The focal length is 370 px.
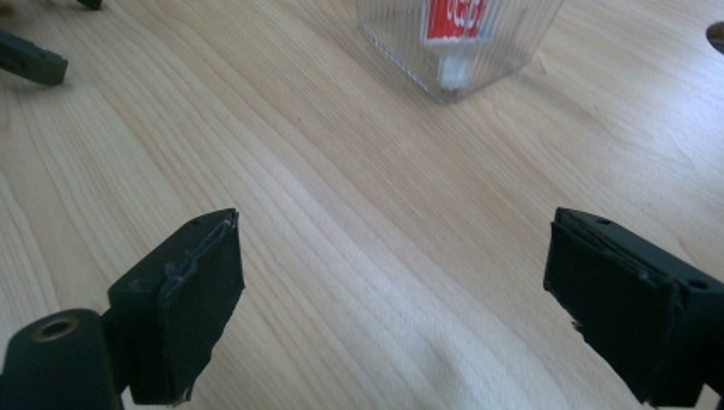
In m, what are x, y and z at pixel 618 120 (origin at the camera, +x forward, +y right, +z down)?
(0.222, 0.155, -0.051)

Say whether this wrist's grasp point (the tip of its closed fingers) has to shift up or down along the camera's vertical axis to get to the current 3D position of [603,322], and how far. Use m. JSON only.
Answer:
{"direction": "down", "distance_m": 0.018}

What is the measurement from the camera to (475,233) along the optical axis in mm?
185

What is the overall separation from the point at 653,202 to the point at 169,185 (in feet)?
0.85

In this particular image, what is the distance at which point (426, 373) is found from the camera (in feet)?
0.50

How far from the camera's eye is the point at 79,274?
6.87 inches

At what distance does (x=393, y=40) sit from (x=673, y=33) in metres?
0.20

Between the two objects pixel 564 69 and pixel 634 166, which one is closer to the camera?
pixel 634 166

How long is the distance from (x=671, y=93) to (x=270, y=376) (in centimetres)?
28.6

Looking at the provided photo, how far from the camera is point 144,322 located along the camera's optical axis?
0.199ft

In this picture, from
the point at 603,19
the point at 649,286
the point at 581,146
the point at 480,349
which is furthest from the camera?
the point at 603,19

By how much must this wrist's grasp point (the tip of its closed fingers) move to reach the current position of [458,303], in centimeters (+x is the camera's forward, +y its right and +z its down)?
(5.5, 3.5, 3.8)

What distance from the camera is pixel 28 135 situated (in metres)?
0.22

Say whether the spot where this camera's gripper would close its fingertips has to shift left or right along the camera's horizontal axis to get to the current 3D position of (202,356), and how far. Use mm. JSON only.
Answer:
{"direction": "left", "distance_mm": 40}

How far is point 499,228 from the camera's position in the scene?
18.6 centimetres

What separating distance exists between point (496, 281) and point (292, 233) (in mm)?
100

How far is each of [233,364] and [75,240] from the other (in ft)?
0.35

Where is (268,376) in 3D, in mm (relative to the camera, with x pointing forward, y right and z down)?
(152, -38, 71)

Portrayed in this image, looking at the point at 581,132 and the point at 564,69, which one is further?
the point at 564,69

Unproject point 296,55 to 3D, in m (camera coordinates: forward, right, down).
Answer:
(0.253, -0.044, -0.102)

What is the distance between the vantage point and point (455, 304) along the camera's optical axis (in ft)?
0.55

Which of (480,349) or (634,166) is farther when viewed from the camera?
(634,166)

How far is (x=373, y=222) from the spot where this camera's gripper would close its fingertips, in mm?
76

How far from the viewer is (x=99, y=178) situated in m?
0.20

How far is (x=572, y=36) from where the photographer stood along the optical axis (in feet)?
0.86

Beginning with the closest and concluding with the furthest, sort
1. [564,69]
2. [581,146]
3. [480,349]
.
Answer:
[480,349] → [581,146] → [564,69]

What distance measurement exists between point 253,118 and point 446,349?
166mm
